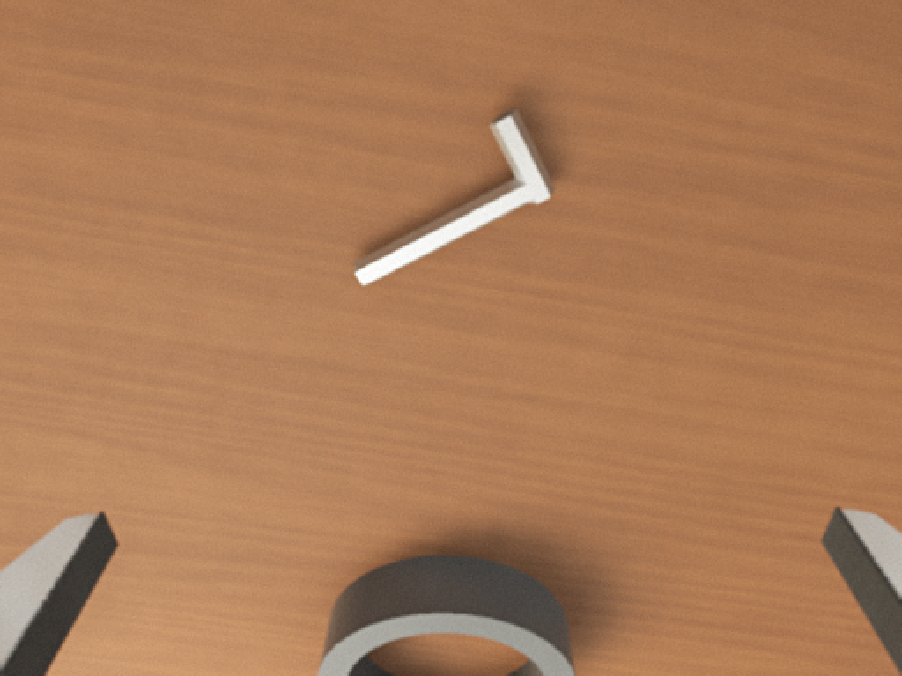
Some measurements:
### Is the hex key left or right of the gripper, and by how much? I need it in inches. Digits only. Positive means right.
0.1

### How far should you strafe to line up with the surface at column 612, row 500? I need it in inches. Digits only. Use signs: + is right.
2.0

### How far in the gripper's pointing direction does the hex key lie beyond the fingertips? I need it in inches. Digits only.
3.4

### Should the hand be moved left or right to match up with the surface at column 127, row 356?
left

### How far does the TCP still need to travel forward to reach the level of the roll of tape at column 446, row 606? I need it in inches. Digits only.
2.7

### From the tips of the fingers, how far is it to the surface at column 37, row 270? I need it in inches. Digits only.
5.9

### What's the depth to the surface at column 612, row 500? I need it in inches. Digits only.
8.6

